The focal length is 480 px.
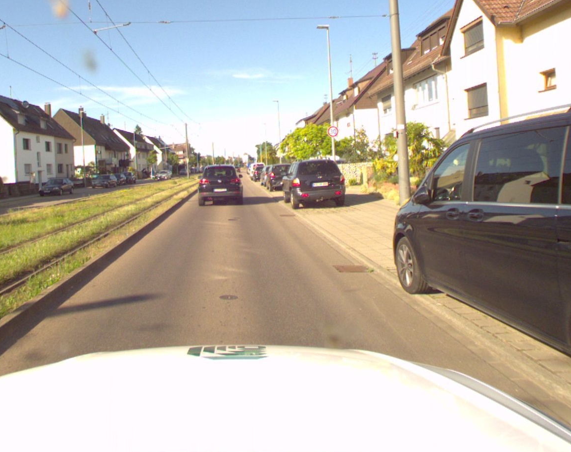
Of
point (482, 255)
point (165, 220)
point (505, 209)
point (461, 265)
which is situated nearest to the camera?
point (505, 209)

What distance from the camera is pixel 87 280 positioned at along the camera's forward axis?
6.58 m

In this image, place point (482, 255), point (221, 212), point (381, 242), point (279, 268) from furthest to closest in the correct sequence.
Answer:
point (221, 212) → point (381, 242) → point (279, 268) → point (482, 255)

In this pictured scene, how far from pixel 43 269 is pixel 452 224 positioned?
5.90 metres

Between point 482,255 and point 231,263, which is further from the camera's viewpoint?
point 231,263

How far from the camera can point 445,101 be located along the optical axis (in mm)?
26529

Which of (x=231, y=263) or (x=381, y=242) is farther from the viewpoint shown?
(x=381, y=242)

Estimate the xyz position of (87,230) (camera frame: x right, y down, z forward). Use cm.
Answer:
(-491, 13, 1143)

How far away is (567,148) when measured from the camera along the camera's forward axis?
10.9 ft

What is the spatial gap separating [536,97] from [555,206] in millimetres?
18136

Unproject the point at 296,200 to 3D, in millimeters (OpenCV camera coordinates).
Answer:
(275, -868, 16537)

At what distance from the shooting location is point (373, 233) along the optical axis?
1080cm

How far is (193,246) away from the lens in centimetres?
968

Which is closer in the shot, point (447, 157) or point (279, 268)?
point (447, 157)

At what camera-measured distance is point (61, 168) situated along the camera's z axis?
61.0 meters

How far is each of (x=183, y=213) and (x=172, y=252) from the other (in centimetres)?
772

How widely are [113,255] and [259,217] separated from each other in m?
6.82

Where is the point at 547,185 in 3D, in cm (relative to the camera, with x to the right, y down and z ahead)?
(173, -29, 349)

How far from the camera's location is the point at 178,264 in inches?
305

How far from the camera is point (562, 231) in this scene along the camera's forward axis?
331cm

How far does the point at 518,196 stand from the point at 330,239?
686cm

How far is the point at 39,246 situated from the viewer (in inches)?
357

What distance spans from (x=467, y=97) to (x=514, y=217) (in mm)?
20548
